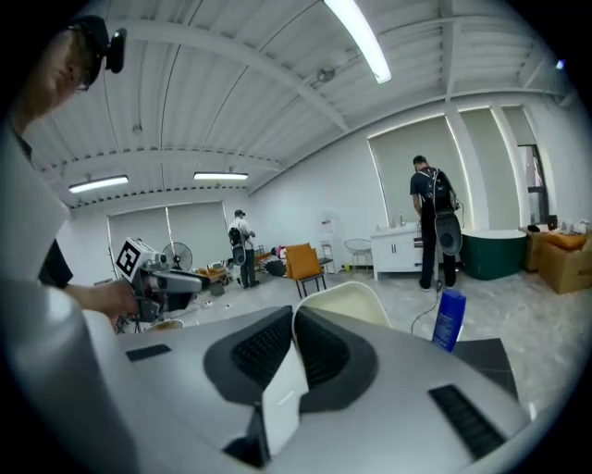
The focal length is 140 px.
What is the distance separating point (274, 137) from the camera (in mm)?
2390

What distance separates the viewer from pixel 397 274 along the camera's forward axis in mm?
2118

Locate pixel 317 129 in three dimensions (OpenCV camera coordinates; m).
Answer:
(0.405, -2.173, 2.369)

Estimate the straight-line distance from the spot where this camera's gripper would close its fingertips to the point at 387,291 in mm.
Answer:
2241

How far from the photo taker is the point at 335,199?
117.00 inches

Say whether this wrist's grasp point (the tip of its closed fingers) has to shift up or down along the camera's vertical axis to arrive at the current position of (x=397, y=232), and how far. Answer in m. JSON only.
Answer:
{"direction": "up", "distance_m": 0.123}

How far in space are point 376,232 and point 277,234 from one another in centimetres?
292.2

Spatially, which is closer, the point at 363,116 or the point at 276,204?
the point at 363,116

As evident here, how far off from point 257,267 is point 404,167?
450.7 centimetres

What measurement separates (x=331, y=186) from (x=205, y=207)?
12.665 feet

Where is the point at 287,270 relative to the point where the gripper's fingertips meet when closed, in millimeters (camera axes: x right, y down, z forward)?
(-149, 451, 1966)

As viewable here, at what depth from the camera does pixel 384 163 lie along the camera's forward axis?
2226mm

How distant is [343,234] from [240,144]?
2.85m

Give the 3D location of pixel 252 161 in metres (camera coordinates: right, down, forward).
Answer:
(-1.046, -1.750, 2.895)

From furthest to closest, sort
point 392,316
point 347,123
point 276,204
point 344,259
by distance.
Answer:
point 276,204
point 344,259
point 347,123
point 392,316

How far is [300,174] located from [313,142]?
0.88m

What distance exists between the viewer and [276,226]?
431.9 cm

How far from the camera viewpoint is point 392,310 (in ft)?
4.42

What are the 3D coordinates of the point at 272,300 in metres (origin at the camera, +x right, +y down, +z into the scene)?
(-0.448, 1.122, 2.344)

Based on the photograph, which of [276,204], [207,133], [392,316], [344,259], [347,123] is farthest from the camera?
[276,204]

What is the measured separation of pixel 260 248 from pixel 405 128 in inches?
201.04

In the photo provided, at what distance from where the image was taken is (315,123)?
219.0cm

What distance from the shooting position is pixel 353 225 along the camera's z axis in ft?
9.24

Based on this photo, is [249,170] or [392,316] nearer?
[392,316]

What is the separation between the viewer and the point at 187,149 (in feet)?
6.19

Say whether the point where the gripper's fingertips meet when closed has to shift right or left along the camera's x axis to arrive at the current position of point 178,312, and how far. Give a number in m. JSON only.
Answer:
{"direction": "left", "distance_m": 2.451}

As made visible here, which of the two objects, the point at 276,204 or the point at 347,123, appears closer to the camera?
the point at 347,123
